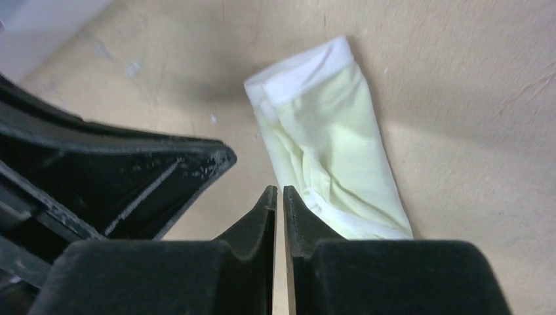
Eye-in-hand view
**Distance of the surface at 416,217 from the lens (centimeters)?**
Somewhere near 21.4 centimeters.

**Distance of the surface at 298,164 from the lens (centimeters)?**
Somewhere near 21.2 centimeters.

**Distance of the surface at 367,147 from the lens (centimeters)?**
Somewhere near 19.3 centimeters.

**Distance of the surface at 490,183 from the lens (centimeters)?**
Somewhere near 18.5 centimeters.

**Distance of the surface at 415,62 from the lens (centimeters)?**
Somewhere near 17.0 centimeters.

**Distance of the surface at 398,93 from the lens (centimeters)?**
Somewhere near 18.1 centimeters.

